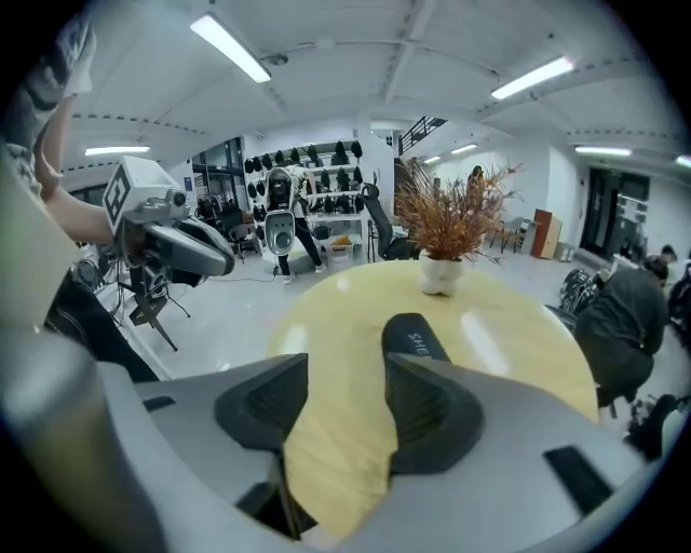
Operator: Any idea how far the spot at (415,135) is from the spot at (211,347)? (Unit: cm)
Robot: Roughly 650.8 centimetres.
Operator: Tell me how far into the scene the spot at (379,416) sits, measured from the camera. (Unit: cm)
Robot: It's 13.6 centimetres away.
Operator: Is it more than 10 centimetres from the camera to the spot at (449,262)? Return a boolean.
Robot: true
